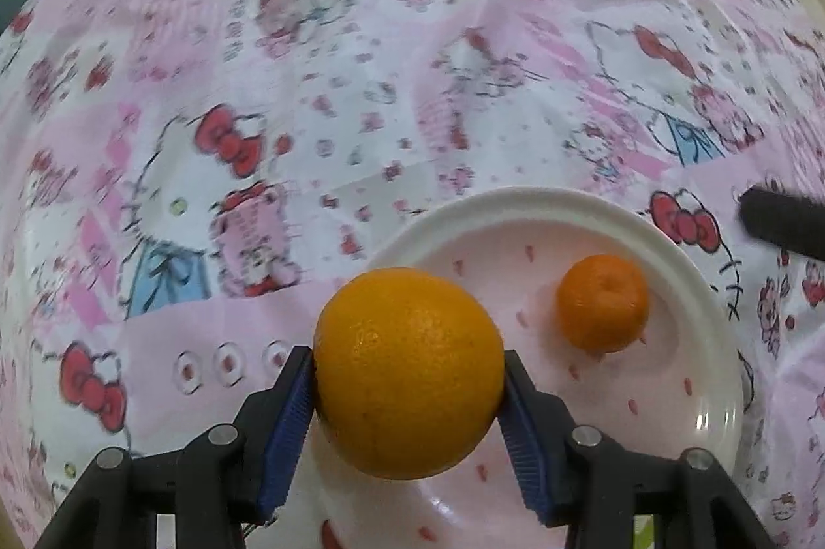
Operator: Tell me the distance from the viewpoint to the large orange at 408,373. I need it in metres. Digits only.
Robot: 0.09
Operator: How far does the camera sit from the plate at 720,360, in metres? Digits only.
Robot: 0.14
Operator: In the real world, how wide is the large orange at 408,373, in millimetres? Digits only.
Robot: 48
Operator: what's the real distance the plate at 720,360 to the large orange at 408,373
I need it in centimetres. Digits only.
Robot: 16
